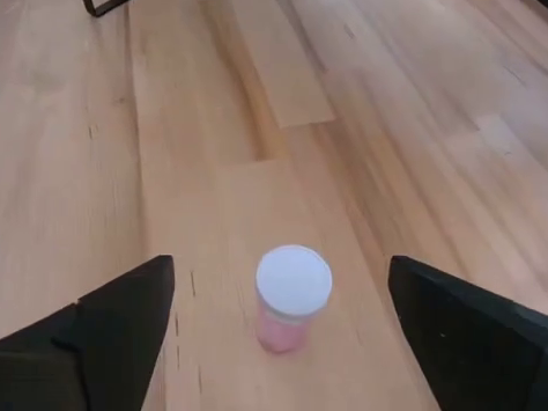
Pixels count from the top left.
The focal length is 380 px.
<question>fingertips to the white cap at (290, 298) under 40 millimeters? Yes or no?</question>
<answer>Yes</answer>
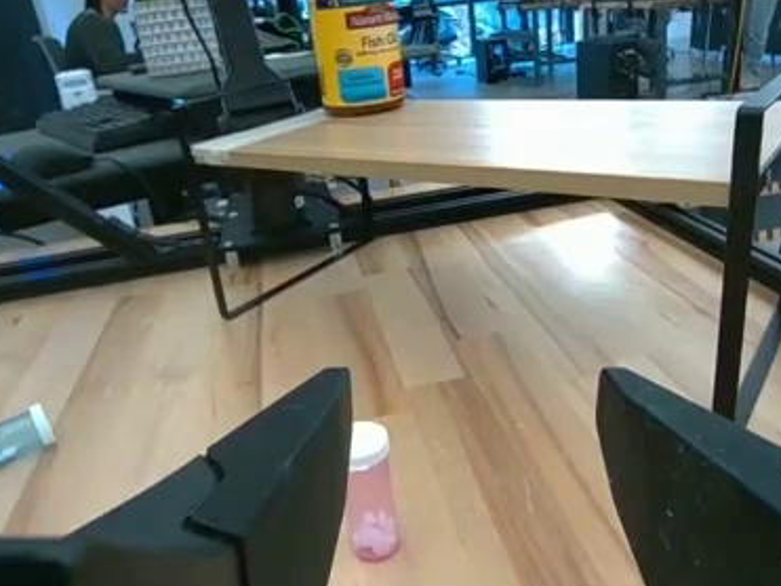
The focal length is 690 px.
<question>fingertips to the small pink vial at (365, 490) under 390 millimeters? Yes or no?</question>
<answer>Yes</answer>
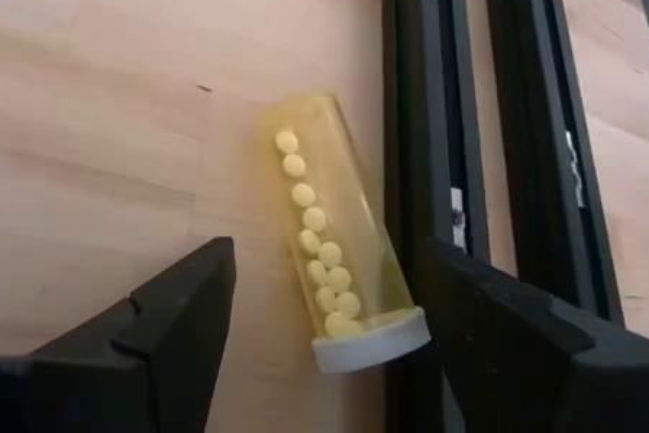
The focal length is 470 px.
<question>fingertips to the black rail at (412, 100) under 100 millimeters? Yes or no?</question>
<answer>Yes</answer>
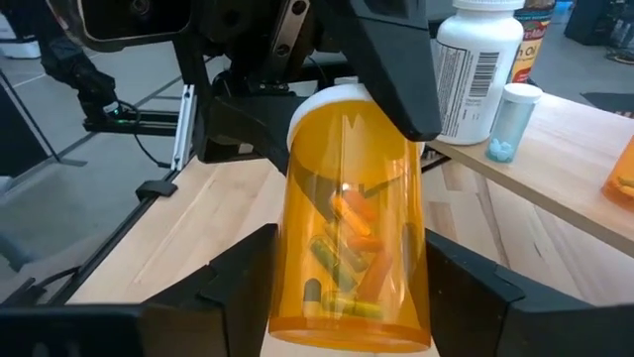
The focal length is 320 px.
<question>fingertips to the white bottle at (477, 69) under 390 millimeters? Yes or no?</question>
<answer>Yes</answer>
